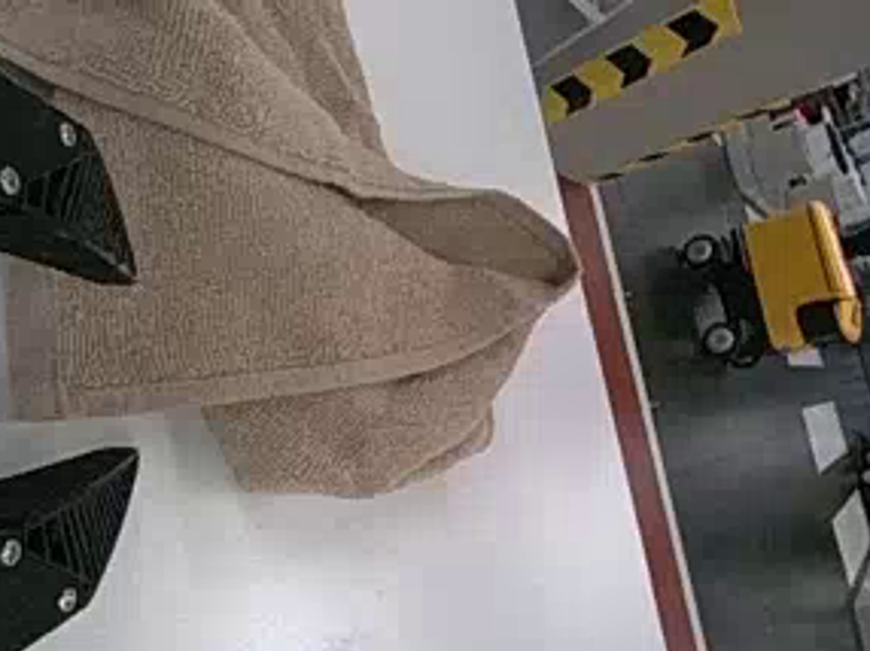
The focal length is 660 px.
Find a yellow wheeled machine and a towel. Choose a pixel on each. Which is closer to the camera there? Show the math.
Yellow wheeled machine: at (777, 305), depth ≈ 347.1 cm
Towel: at (333, 305), depth ≈ 26.6 cm
Depths: 26.6 < 347.1
Answer: towel
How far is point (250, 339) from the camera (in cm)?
25.0
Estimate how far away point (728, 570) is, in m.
3.284
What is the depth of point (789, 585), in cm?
407.1
